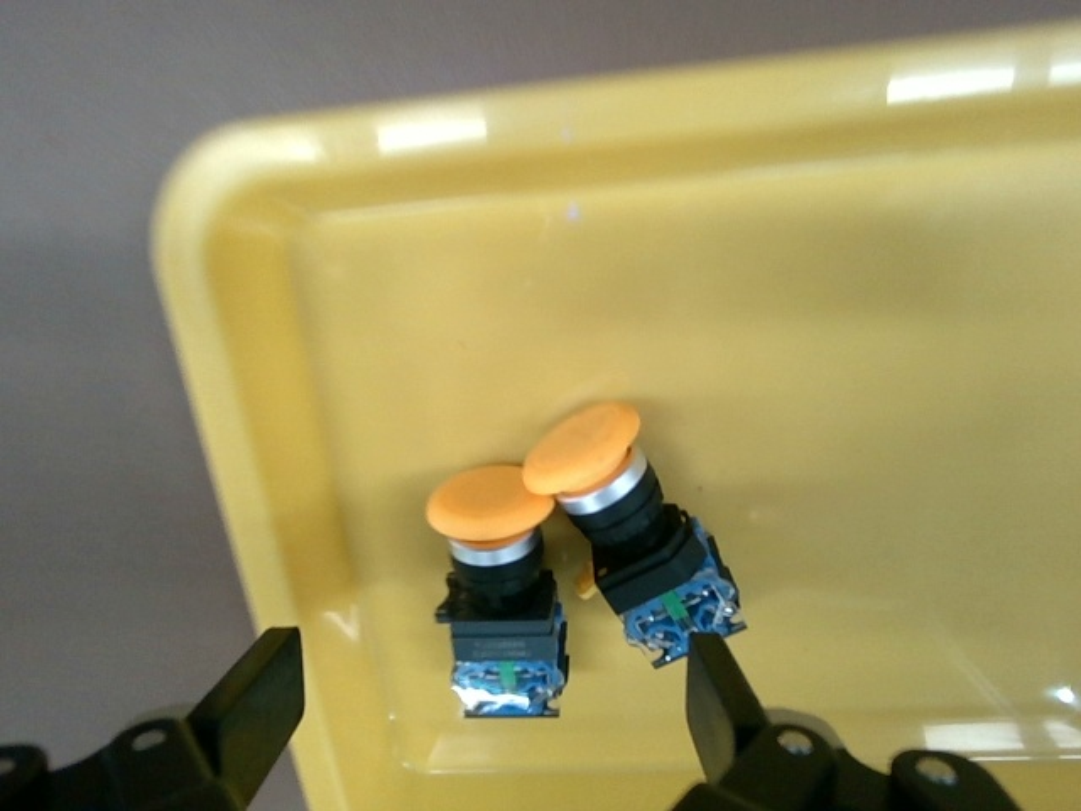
(1) in this photo, which way does the yellow button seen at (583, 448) have to slide to end up at the yellow tray seen at (813, 257): right or left?
Solution: right
(2) With the gripper fingers opening to 8 centimetres, is the yellow button narrow enough to fit between them? True or false?
Solution: true
(3) Should the yellow button go down or up in the frame in order to reach the yellow tray seen at (813, 257)?
Solution: up
